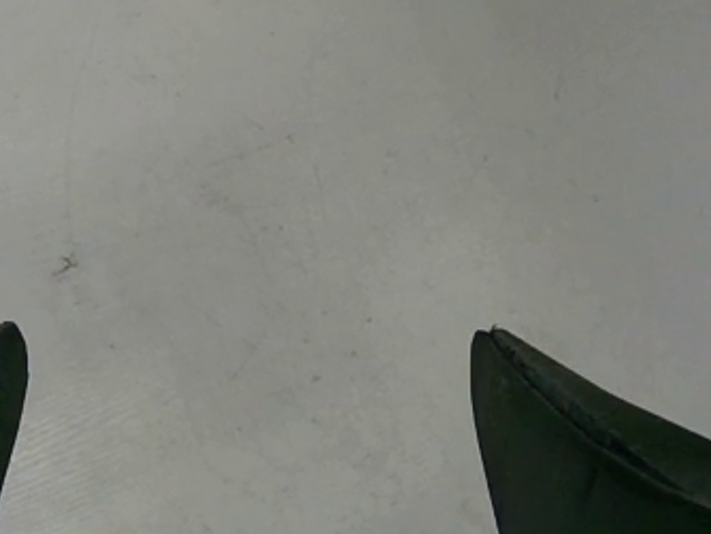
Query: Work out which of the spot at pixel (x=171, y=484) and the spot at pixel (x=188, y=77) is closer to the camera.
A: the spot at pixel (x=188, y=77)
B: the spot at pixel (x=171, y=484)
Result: B
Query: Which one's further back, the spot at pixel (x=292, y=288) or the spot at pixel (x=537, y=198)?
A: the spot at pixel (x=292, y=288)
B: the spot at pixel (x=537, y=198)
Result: B
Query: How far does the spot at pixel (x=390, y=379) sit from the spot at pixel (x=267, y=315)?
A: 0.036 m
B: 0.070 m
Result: B
